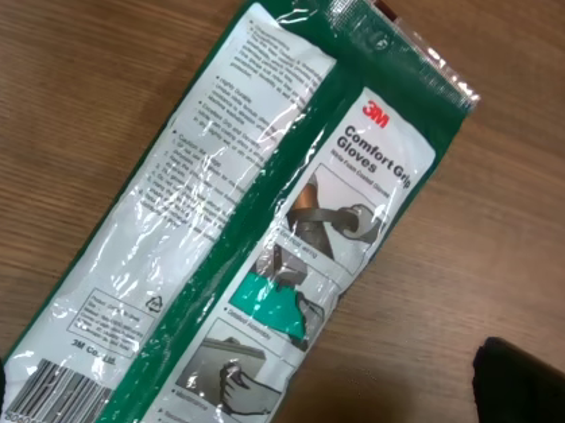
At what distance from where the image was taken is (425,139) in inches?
9.88

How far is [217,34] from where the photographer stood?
22.3 cm

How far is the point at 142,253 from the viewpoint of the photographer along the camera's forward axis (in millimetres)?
199

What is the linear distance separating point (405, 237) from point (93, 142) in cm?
18.2

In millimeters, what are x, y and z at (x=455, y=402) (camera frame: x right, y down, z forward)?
(109, 121, 286)

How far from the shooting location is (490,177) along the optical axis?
0.938 ft

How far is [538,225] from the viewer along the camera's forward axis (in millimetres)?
301

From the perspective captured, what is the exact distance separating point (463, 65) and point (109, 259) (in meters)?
0.23

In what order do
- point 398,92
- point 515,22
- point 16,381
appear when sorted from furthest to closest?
point 515,22, point 398,92, point 16,381

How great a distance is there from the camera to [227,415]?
0.725ft

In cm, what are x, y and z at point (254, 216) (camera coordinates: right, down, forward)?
(-1.5, 0.2, 22.1)

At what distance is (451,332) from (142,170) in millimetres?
211

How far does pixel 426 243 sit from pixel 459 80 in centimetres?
10.0

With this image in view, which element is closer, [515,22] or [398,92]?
[398,92]

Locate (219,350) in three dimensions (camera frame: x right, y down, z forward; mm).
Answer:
(-32, 70, 219)

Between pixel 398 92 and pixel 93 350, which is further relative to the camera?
pixel 398 92

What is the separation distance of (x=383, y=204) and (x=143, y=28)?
15.4 centimetres

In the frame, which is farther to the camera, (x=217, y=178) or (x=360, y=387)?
(x=360, y=387)

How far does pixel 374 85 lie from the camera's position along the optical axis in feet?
0.78

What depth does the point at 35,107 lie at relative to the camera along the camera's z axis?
0.20m

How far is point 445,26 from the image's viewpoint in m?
0.27

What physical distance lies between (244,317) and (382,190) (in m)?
0.10

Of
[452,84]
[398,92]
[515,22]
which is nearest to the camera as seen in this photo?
[398,92]
